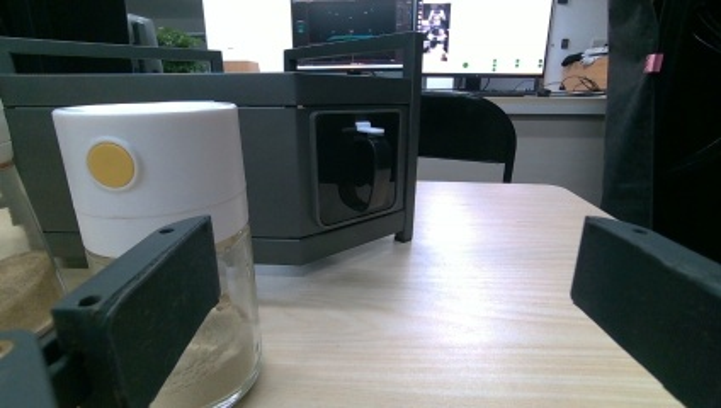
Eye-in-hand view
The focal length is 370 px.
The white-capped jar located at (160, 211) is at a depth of 0.12m.
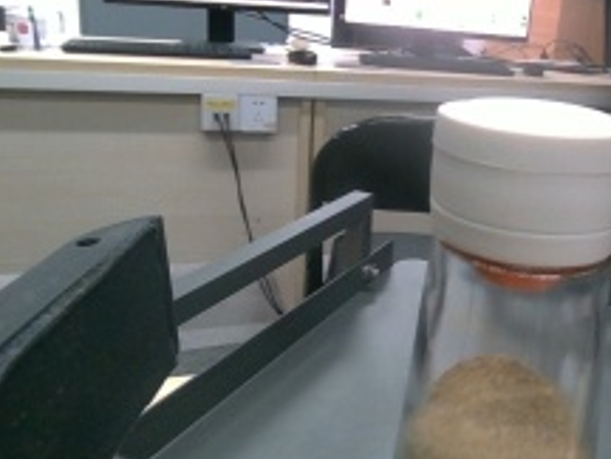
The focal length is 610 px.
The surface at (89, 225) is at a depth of 1.51m.
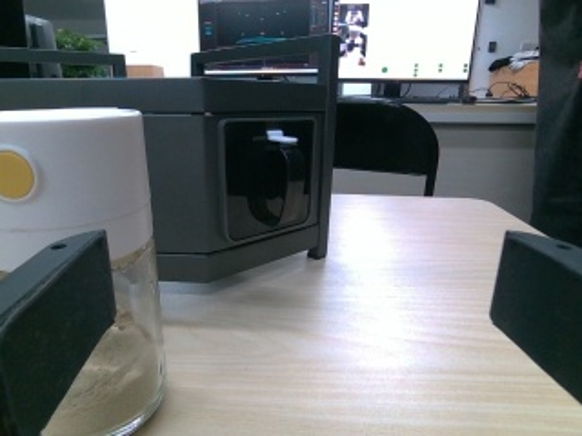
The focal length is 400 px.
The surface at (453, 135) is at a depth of 1.59m.
